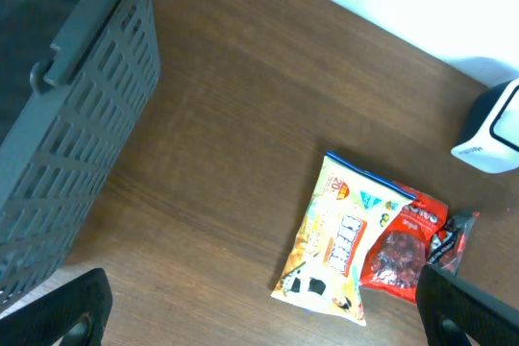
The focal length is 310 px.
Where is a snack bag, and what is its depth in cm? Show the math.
Pixel: (358, 201)
Edges: (317, 312), (371, 174)
Apparent span = sqrt((371 - 317)**2 + (312 - 174)**2) = 148 px
Physical span ~ 20.5 cm
Depth = focal length * physical span / apparent span = 310 * 20.5 / 148 = 42.9 cm
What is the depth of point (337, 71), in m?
0.50
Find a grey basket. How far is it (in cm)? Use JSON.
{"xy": [39, 148], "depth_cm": 21.5}
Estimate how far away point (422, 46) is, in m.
0.52
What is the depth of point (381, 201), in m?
0.43
